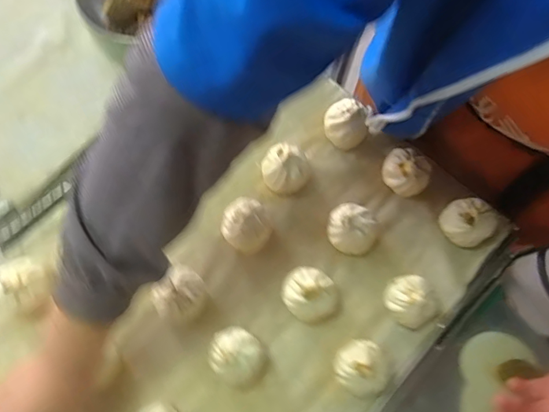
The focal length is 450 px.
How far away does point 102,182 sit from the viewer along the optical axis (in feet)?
0.965

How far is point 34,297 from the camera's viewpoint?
45.5 centimetres

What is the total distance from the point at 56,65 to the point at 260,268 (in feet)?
1.152

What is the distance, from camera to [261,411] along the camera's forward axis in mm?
451

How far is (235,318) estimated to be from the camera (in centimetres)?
48.2

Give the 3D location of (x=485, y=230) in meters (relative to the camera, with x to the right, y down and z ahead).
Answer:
(0.224, 0.026, 0.482)

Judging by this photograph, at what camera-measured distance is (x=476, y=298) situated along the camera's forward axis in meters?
0.529

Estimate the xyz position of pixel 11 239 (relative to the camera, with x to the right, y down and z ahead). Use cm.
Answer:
(-29.3, 3.7, 49.7)

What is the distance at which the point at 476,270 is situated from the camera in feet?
1.635

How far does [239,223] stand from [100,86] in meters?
0.243

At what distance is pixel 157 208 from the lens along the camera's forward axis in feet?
0.972

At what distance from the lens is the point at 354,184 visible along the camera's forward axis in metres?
0.543

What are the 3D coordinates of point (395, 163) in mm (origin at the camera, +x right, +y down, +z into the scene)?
(135, -47, 504)

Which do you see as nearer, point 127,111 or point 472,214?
point 127,111

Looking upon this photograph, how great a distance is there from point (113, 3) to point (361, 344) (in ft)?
1.492

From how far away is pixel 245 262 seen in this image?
502 millimetres

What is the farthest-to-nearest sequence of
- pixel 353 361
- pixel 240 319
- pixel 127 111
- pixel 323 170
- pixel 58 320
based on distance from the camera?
pixel 323 170, pixel 240 319, pixel 353 361, pixel 58 320, pixel 127 111

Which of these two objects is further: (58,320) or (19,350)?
(19,350)

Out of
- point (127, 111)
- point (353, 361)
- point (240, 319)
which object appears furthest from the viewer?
point (240, 319)

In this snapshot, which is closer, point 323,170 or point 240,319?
point 240,319

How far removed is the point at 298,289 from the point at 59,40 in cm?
42.4

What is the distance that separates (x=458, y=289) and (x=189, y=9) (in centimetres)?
39.6

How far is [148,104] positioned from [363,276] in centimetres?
31.4
